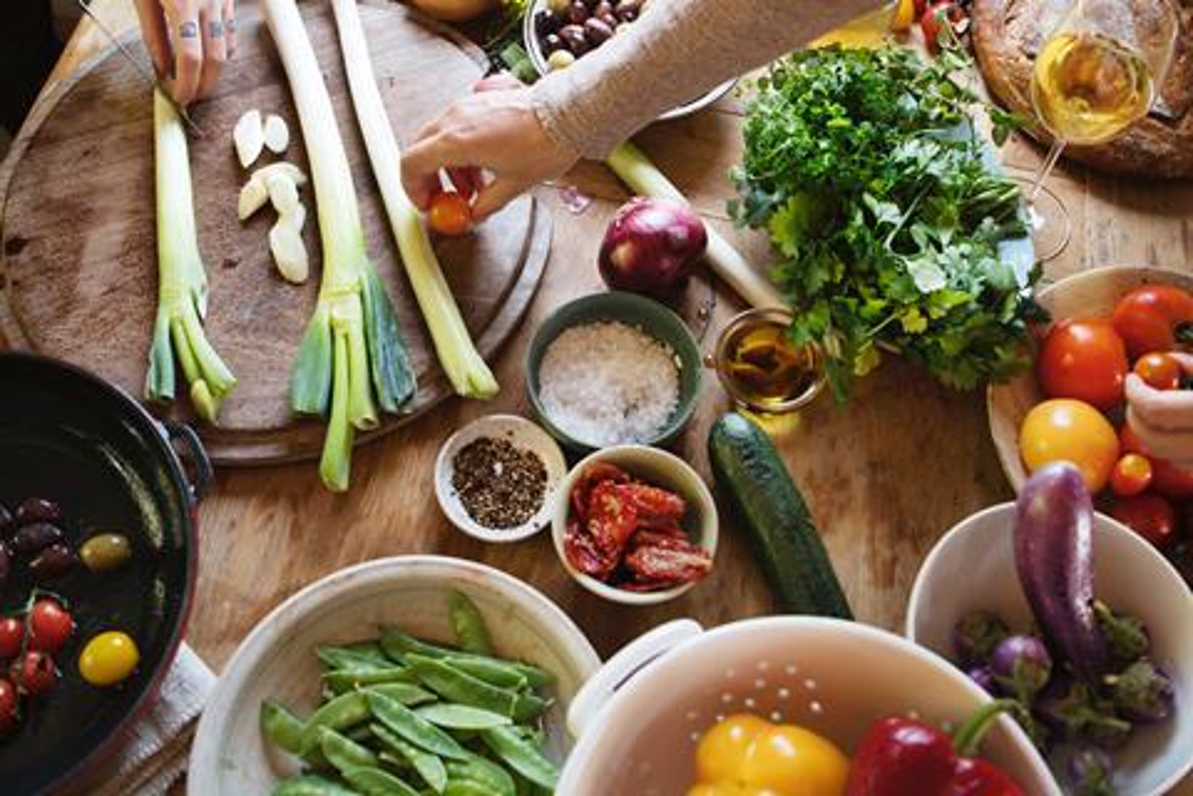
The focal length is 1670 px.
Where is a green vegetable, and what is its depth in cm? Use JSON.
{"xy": [886, 215], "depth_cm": 116.8}
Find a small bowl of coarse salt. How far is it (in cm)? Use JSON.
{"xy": [615, 371], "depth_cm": 118.8}
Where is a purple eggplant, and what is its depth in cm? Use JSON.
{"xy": [1060, 565], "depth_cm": 100.6}
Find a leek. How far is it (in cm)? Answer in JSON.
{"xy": [180, 279], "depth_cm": 120.5}
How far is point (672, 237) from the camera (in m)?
1.20
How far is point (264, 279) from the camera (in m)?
1.24
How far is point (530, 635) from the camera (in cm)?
106.8
